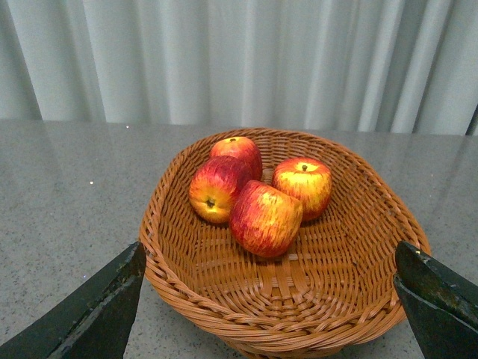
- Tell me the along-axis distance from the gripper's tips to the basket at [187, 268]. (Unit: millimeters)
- 113 mm or so.
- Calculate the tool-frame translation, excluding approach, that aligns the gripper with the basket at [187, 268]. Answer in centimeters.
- You'd move 5.4 cm left and 12.7 cm down.
